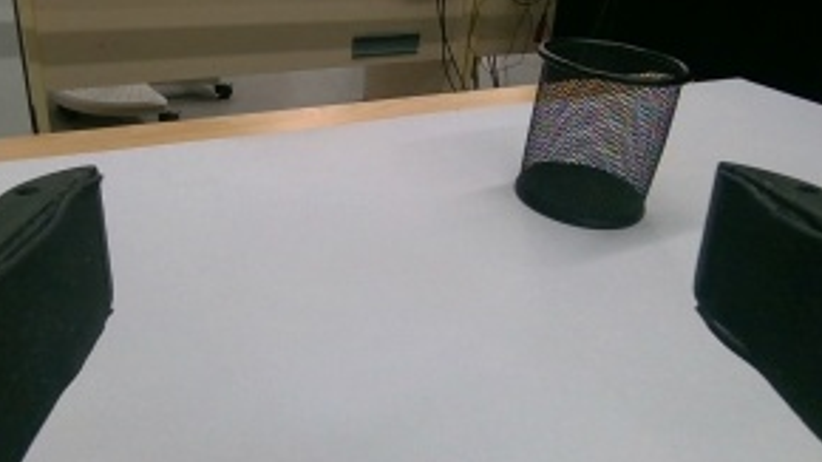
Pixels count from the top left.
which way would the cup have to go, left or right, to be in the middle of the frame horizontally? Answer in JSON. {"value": "left"}
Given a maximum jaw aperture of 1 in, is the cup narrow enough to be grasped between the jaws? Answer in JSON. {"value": false}
